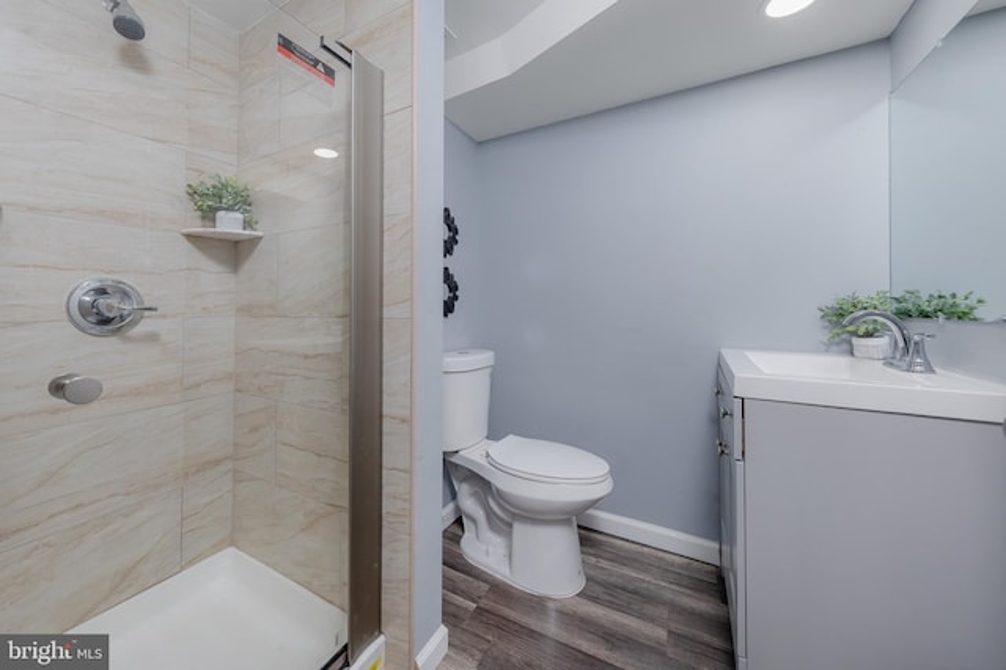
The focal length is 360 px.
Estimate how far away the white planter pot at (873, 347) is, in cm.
128.6
